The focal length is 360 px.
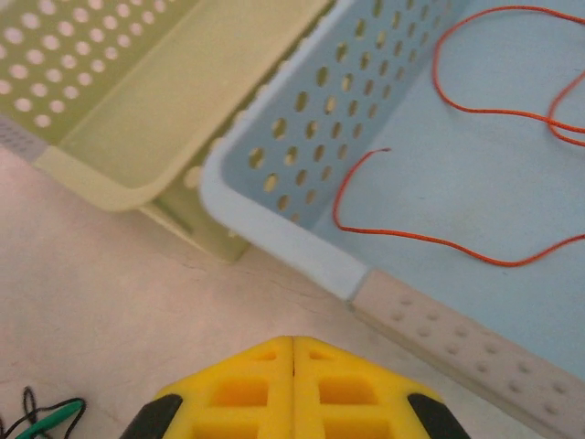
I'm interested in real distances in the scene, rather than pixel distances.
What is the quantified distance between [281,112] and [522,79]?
0.154 meters

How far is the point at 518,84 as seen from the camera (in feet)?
0.649

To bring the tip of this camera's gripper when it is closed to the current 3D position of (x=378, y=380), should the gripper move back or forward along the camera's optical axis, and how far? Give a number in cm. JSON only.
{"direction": "back", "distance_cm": 2.5}

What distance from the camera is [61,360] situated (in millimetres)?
192

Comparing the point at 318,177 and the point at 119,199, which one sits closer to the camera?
the point at 119,199

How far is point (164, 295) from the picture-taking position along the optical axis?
0.639 feet

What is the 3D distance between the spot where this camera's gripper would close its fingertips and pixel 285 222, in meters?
0.035

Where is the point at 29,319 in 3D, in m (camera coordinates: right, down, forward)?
(-0.152, 0.058, 0.210)

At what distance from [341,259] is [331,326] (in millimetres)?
84

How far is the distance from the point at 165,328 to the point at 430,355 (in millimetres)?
146

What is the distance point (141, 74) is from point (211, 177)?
0.751 feet

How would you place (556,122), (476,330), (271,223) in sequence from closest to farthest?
1. (476,330)
2. (271,223)
3. (556,122)

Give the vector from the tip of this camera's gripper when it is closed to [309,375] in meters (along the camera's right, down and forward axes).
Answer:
(0.003, -0.005, -0.023)

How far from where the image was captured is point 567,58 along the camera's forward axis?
0.198 metres

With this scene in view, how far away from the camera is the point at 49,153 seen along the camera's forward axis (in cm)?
14.2

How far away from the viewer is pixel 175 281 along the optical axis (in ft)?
0.648

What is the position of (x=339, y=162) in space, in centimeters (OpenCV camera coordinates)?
(2.6, -3.0, 18.4)

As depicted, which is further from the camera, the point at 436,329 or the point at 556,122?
the point at 556,122

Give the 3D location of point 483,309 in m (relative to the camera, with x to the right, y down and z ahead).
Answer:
(0.082, 0.037, 0.150)

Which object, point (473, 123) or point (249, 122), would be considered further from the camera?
point (473, 123)

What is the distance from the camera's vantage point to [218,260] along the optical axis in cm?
19.2

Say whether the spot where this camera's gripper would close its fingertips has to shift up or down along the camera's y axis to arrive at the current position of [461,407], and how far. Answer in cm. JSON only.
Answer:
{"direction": "down", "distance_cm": 3.8}

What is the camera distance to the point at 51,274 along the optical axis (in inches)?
8.71

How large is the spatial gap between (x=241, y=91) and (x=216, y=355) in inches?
4.75

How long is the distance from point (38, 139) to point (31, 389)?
0.133 meters

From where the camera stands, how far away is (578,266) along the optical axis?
14.9 centimetres

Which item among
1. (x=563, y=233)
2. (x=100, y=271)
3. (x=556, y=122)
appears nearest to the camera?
(x=563, y=233)
